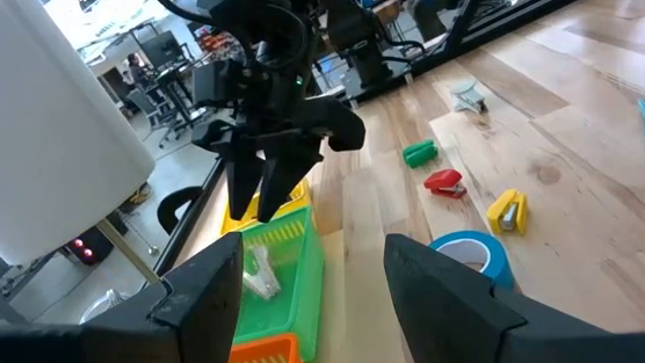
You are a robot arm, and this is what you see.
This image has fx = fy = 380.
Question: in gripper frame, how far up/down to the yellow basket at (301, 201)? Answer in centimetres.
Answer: 10 cm down

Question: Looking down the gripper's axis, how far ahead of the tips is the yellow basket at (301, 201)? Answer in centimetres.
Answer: 30 cm

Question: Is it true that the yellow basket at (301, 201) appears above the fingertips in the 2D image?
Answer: yes

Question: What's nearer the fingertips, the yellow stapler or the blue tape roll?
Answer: the blue tape roll

